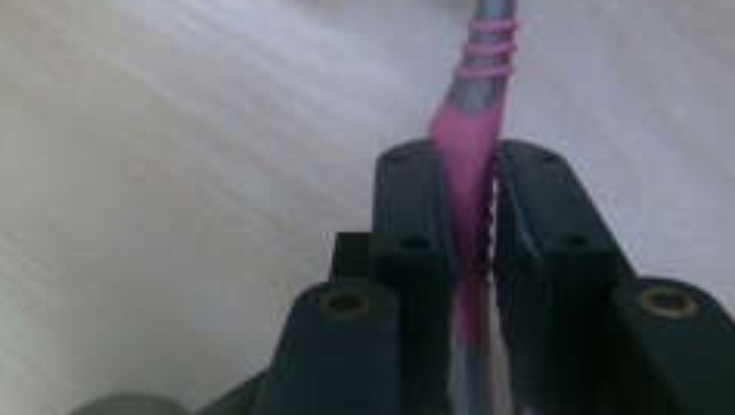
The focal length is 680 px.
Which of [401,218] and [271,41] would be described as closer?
[401,218]

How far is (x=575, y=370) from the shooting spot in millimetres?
78

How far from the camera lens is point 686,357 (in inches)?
2.40

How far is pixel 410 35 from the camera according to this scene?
140 millimetres

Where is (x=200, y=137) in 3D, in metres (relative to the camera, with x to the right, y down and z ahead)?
(-0.035, -0.015, 0.145)

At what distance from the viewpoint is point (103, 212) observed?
0.15 m

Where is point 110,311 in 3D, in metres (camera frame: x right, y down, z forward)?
(-0.054, 0.021, 0.146)

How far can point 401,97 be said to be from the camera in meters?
0.14

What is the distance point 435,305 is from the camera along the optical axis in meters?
0.08

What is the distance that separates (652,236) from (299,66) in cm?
8.1

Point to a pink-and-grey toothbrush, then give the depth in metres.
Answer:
(491, 20), 0.095 metres

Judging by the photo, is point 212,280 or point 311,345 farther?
point 212,280

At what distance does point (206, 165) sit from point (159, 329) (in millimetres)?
35

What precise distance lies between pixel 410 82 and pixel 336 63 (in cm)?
1.6

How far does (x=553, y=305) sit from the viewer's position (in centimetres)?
7.5

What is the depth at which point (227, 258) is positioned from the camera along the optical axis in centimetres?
14.3

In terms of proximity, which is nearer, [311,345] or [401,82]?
[311,345]

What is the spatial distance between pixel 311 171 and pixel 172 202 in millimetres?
30
